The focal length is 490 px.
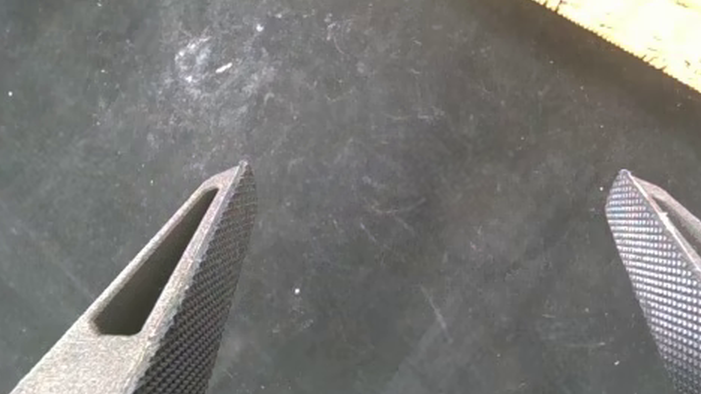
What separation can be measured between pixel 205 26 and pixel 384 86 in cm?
13.8

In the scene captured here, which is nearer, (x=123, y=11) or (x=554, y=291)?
(x=554, y=291)

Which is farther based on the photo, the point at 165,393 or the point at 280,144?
the point at 280,144

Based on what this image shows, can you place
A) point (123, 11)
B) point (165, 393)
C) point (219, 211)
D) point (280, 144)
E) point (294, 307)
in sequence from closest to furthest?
point (165, 393)
point (219, 211)
point (294, 307)
point (280, 144)
point (123, 11)

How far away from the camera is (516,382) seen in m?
0.247

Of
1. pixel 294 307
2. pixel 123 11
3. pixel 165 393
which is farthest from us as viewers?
pixel 123 11

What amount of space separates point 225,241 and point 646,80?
25.2 cm

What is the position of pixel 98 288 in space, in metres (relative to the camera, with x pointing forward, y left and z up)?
(0.330, 0.163, -0.060)

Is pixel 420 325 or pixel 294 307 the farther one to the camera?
pixel 294 307

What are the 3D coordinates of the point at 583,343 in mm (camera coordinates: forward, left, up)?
(242, -122, -77)

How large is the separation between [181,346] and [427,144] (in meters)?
0.217

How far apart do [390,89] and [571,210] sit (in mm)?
129

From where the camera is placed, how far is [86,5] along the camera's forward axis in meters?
0.383

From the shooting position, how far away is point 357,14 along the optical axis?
1.043 feet

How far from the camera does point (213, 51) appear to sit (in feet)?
1.126

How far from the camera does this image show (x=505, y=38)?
0.286 m

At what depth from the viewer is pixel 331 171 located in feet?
0.990

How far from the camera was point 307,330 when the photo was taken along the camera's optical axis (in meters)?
0.286

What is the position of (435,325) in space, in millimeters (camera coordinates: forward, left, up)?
(265, -47, -71)

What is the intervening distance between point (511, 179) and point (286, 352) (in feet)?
0.539

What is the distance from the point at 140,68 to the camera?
35.8 centimetres

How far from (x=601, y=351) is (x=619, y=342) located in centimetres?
1.0

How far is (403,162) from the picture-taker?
0.949 ft
